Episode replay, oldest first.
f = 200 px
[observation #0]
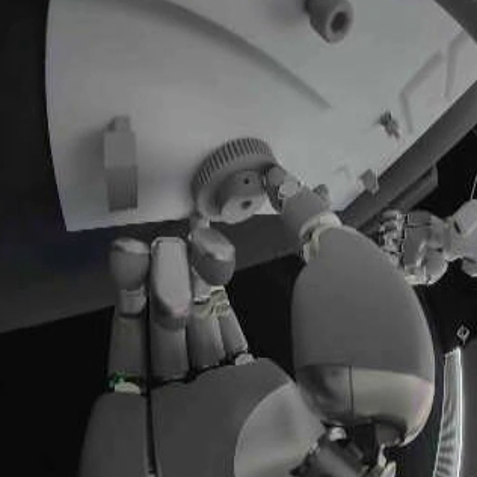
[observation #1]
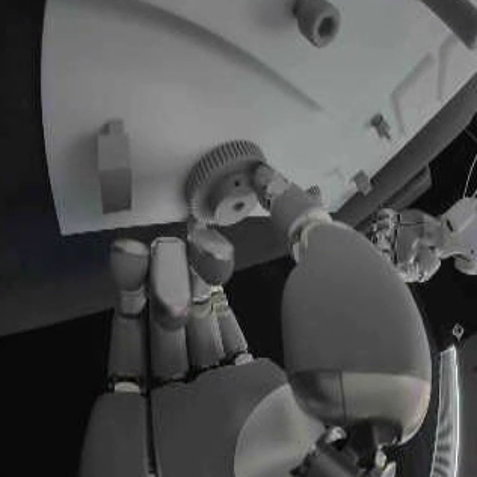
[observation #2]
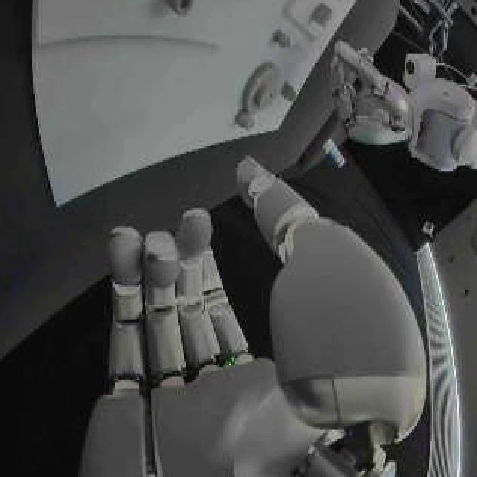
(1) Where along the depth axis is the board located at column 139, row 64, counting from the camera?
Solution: It's roughly 11.7cm from the lens.
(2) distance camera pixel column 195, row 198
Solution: I'd estimate 35.8cm.
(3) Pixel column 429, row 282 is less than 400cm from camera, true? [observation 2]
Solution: yes
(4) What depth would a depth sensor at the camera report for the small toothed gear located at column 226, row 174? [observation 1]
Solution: The camera is 12.4cm from the small toothed gear located at column 226, row 174.
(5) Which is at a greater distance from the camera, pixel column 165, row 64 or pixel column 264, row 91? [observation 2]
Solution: Pixel column 264, row 91 is the farther one.
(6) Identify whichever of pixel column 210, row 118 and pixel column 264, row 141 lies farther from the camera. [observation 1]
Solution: Pixel column 264, row 141, I'd say.
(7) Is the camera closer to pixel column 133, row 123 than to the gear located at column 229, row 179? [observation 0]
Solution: yes
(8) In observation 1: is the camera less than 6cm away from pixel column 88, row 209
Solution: no
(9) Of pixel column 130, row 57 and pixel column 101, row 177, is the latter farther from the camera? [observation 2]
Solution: yes
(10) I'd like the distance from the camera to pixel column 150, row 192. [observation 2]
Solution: Maybe 24.7cm.
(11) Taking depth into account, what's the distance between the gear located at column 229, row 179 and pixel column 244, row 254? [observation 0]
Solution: Roughly 19.6cm.
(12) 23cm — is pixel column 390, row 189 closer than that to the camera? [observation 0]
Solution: no
